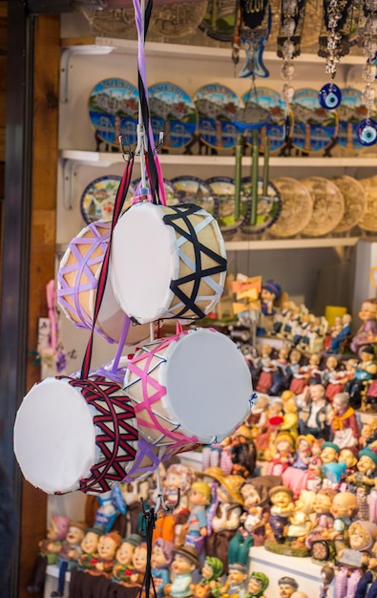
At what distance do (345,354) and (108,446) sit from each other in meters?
1.75

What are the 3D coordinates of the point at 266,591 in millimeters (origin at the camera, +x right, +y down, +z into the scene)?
(208, 777, 2754)

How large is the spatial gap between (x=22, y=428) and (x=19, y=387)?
1646 millimetres

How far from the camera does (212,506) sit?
9.39 ft

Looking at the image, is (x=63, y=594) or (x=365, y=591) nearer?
(x=365, y=591)

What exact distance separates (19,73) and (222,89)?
0.67m

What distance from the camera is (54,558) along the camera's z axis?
3111mm

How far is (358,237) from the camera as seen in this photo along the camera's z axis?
10.7 ft

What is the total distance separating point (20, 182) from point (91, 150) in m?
0.27

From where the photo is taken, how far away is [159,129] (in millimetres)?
3279

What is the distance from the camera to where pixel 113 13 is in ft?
10.2

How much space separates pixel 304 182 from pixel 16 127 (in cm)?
94

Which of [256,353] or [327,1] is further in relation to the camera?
[256,353]

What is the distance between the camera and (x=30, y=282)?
314 centimetres

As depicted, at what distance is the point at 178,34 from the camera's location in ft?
10.4

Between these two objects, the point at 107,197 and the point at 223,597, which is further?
the point at 107,197

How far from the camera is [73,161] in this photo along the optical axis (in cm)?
319

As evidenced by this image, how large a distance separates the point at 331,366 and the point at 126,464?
5.30 feet

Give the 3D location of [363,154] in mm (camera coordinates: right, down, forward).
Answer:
(555, -459, 3291)

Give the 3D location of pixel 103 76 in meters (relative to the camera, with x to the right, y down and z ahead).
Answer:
(-0.26, -0.69, 3.23)

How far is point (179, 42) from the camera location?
3215 millimetres
